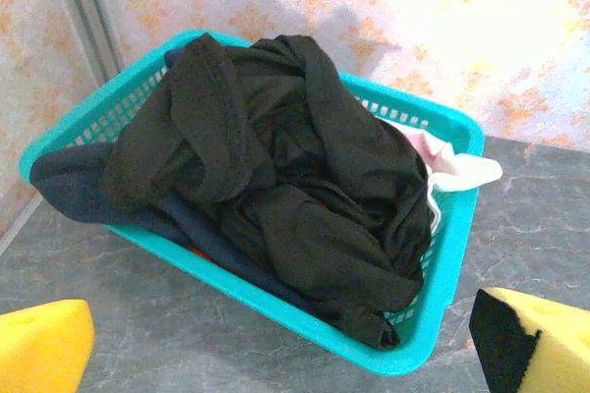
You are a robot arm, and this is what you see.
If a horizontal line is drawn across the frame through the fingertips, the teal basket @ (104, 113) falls above it.
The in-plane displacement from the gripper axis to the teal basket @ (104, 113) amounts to 18 cm to the left and 5 cm down.
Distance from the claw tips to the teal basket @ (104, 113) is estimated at 35 cm.
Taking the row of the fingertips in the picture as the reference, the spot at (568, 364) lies below it.
